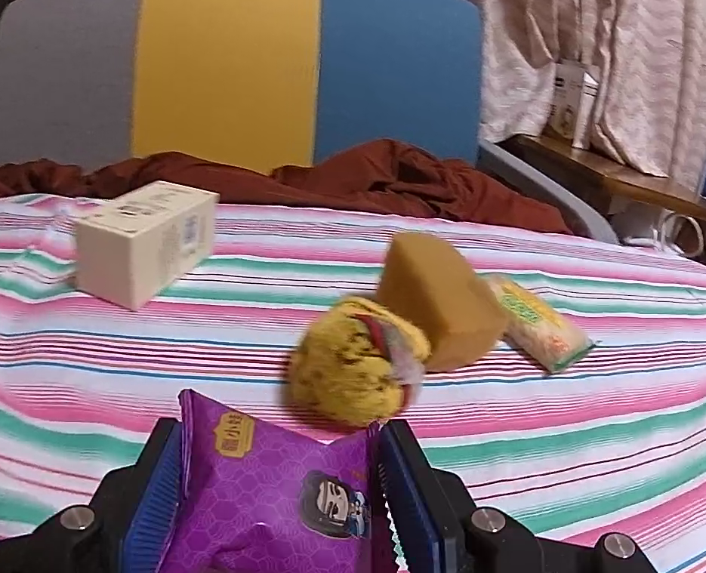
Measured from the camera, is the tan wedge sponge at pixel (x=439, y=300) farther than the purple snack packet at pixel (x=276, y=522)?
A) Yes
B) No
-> A) Yes
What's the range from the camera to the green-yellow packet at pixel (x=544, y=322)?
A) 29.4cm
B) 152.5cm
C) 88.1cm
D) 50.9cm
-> A) 29.4cm
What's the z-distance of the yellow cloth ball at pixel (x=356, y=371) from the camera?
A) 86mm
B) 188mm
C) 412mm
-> B) 188mm
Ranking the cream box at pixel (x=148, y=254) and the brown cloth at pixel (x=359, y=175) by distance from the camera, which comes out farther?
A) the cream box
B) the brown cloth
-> B) the brown cloth
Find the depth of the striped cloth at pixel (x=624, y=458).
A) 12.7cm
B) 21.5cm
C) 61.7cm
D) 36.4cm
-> B) 21.5cm
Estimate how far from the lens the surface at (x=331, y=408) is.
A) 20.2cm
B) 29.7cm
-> A) 20.2cm
